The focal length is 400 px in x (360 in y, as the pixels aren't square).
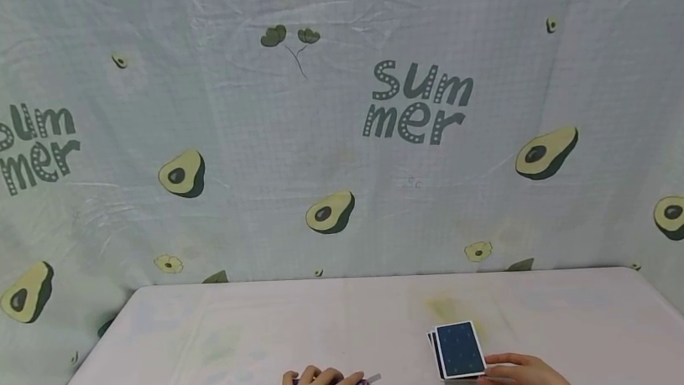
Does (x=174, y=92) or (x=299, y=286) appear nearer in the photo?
(x=174, y=92)

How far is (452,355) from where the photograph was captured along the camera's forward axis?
1.858ft

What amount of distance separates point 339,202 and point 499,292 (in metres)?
0.350

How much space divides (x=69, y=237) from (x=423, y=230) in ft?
1.951

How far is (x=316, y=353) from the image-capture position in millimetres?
621

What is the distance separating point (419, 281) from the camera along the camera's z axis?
31.10 inches

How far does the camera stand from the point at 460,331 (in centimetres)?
60.5

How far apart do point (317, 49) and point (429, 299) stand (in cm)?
50.2

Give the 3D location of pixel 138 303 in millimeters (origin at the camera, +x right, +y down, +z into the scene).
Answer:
(-395, 238, 748)

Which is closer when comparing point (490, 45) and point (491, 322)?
point (490, 45)

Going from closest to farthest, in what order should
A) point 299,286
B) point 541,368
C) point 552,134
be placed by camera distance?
point 541,368, point 552,134, point 299,286

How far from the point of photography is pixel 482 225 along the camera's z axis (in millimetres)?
737

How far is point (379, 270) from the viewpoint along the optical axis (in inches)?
31.00

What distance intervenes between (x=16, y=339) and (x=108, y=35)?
0.479 meters

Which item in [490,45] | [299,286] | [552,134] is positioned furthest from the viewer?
[299,286]

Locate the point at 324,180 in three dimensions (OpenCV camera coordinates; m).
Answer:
(-0.030, -0.022, 0.693)

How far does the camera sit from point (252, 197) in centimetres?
70.7

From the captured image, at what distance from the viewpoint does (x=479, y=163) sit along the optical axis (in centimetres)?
67.6

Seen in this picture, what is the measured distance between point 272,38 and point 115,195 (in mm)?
399

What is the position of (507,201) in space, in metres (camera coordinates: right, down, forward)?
(0.289, 0.019, 0.713)

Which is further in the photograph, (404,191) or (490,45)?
(404,191)

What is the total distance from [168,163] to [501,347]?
63.2cm

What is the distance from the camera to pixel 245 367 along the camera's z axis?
1.967 ft
